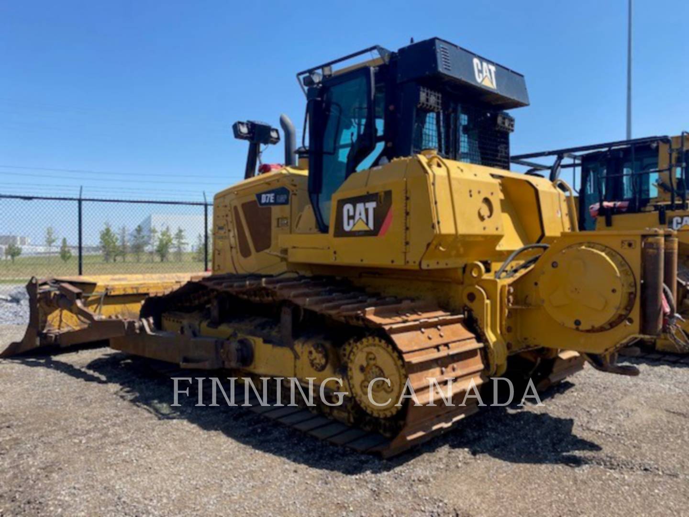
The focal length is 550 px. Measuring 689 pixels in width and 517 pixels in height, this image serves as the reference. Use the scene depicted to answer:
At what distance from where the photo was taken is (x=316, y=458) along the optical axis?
12.8ft

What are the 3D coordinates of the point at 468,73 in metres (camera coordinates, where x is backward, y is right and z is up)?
(-4.69, 1.06, 1.58)

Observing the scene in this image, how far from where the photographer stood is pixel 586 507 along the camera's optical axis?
3.16m

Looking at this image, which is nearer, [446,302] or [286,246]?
[446,302]

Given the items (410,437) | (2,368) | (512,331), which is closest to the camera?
(410,437)

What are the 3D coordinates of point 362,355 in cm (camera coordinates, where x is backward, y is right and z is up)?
(-397, 13, -70)

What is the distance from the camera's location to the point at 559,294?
3996mm

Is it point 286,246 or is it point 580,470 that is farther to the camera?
point 286,246

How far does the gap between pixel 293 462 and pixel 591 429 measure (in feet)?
7.99

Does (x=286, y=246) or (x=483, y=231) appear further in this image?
(x=286, y=246)

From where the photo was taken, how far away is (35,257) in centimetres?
2358

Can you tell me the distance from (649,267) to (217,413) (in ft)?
12.0

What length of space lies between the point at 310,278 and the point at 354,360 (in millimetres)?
1188

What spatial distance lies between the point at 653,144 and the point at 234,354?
8.43 m

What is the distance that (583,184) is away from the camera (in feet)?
34.7

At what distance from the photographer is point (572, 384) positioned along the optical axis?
18.8ft

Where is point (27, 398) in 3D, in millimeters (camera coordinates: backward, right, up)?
(-5375, -3084, -1359)

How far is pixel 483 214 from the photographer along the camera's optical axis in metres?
4.20

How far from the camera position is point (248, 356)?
511cm

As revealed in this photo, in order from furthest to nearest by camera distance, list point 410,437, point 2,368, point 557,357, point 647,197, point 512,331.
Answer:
1. point 647,197
2. point 2,368
3. point 557,357
4. point 512,331
5. point 410,437

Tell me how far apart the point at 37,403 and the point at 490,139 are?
4983mm

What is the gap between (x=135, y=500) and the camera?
324 cm

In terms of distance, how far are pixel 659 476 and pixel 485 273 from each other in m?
1.79
